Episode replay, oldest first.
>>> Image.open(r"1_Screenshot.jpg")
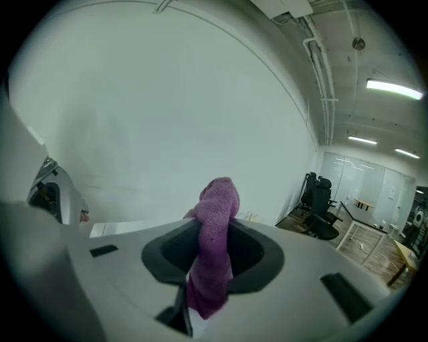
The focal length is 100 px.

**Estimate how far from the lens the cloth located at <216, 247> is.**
83 millimeters

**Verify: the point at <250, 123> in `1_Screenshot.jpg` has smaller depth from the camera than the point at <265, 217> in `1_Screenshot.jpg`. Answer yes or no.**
Yes

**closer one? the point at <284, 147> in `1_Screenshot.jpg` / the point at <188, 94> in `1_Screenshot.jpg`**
The point at <188, 94> in `1_Screenshot.jpg`

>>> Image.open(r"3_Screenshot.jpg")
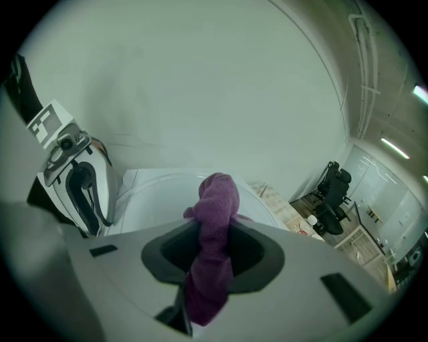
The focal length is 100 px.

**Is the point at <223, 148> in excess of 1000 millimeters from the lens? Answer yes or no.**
No

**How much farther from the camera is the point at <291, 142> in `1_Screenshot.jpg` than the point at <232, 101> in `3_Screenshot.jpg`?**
762 millimeters

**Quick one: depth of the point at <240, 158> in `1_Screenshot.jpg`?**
708 millimeters

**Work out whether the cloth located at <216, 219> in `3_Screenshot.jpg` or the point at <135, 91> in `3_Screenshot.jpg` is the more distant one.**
The point at <135, 91> in `3_Screenshot.jpg`

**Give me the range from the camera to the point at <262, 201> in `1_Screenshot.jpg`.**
1065 millimeters

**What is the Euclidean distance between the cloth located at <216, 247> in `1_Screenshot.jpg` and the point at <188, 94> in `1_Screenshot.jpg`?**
574 millimeters

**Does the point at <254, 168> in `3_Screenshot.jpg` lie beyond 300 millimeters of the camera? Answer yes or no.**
Yes

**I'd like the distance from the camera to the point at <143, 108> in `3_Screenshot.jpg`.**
342 millimeters

